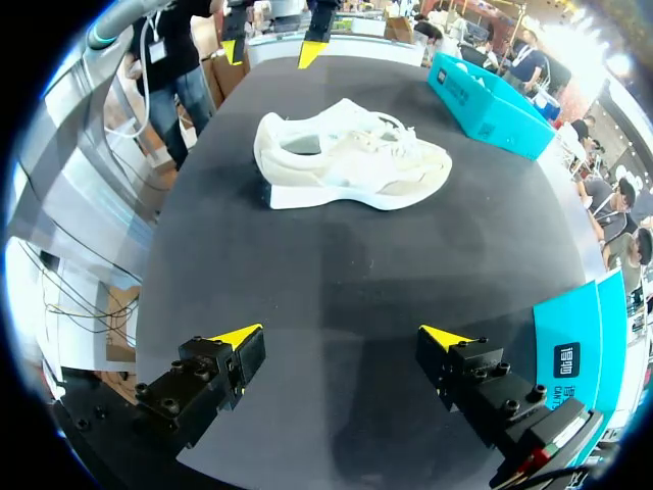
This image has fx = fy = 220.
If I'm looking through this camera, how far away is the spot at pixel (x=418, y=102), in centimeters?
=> 45.7
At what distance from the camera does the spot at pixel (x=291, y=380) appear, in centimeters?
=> 20.7
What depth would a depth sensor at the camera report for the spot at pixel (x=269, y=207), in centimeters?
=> 29.3
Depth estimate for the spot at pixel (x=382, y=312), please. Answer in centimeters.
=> 24.4
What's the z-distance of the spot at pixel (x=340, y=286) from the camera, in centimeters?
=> 25.4
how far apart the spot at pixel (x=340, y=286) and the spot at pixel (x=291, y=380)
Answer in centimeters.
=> 12.7
